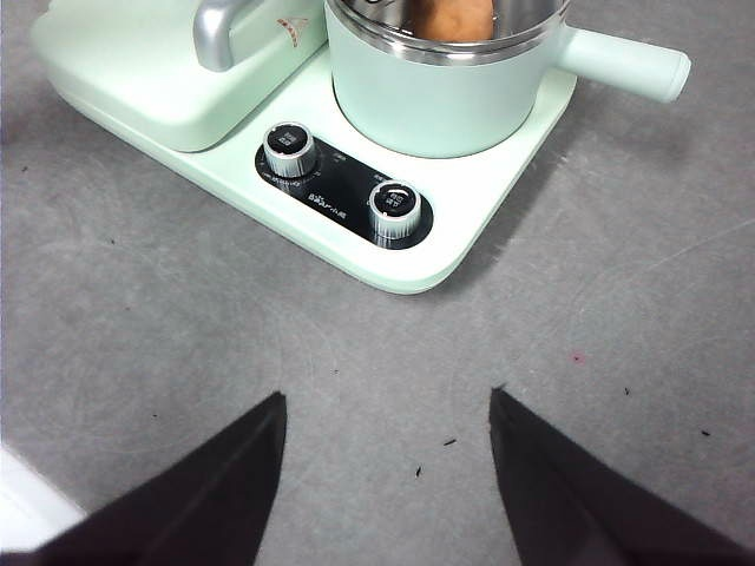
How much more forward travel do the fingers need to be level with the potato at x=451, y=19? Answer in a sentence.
The potato at x=451, y=19 lies ahead of the gripper tips, along the gripper axis, by 260 mm.
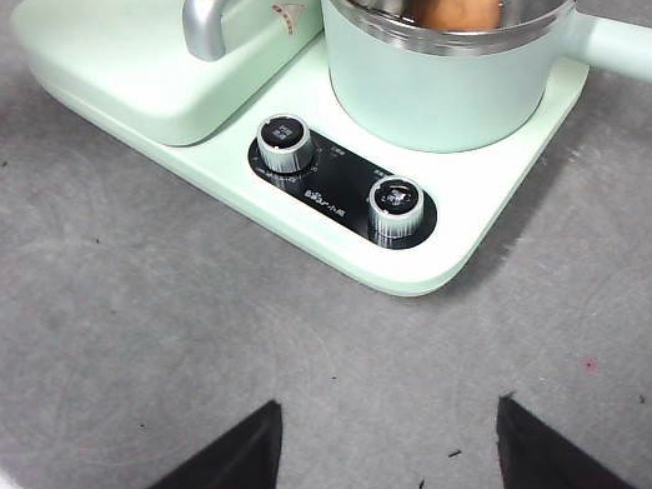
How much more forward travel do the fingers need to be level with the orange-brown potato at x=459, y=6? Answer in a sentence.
The orange-brown potato at x=459, y=6 lies ahead of the gripper tips, along the gripper axis, by 260 mm.
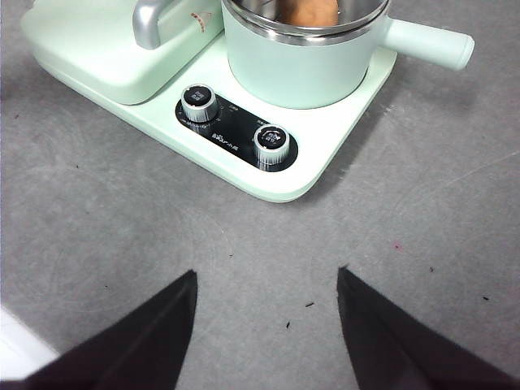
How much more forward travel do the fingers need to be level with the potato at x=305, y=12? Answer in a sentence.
The potato at x=305, y=12 lies ahead of the gripper tips, along the gripper axis, by 261 mm.
